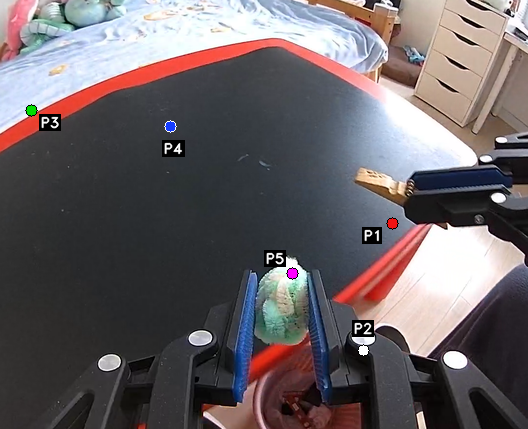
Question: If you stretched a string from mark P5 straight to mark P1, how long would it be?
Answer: 20.3 cm.

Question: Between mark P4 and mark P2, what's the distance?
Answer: 36.2 cm.

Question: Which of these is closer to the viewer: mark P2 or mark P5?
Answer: Mark P2.

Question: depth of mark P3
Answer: 51.9 cm.

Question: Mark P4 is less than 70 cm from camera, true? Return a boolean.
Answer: True

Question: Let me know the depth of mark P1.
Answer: 28.2 cm.

